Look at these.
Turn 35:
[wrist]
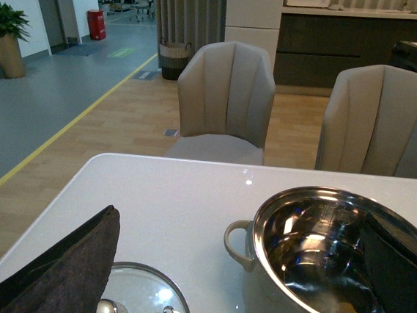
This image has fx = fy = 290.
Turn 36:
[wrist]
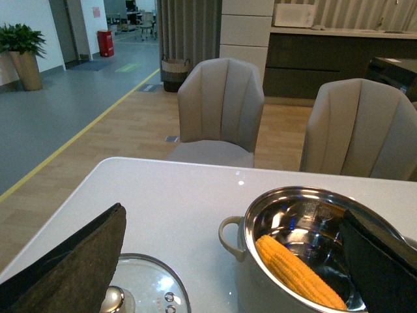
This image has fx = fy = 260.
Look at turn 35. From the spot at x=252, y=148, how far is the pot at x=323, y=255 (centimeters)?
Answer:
approx. 103.6 centimeters
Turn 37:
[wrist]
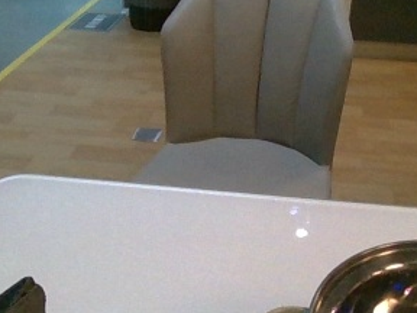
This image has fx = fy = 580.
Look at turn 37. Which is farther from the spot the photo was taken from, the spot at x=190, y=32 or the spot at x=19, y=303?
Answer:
the spot at x=190, y=32
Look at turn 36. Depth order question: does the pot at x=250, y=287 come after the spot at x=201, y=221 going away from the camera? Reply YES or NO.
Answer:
NO
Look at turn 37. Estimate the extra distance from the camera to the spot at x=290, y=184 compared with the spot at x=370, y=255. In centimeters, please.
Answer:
approx. 94.5 centimeters
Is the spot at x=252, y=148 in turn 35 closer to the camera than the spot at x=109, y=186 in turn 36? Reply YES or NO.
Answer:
NO
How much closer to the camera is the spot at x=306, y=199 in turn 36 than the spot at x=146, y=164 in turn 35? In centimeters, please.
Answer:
33.0 centimeters
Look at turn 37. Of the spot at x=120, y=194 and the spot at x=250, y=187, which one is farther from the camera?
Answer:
the spot at x=250, y=187
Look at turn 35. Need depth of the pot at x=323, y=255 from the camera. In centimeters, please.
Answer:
approx. 46.2 centimeters
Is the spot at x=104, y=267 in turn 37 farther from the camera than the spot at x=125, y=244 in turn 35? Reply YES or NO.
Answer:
YES
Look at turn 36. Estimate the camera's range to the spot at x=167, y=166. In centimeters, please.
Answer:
approx. 80.3 centimeters
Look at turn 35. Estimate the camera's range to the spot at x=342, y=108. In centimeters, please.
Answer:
approx. 106.8 centimeters
